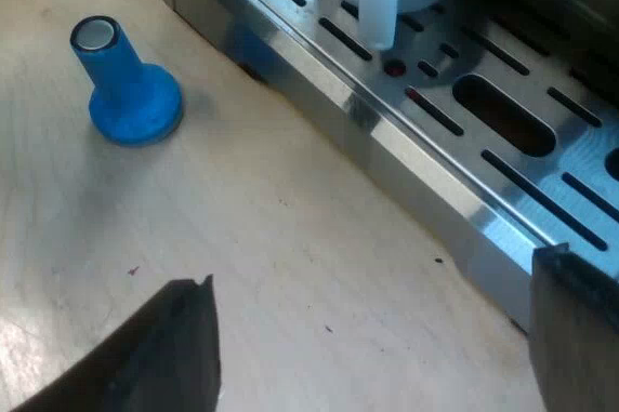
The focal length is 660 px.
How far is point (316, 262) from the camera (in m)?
0.341
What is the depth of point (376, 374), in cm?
31.4
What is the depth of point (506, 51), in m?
0.330
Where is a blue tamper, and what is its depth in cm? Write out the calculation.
Location: (126, 87)
Opposite edges: (70, 40), (168, 134)
Apparent size = √((168 − 70)² + (134 − 40)²) = 136 px
Actual size ≈ 7.2 cm
Distance from the camera = focal length × actual size / apparent size = 660 × 7.2 / 136 = 34.9 cm
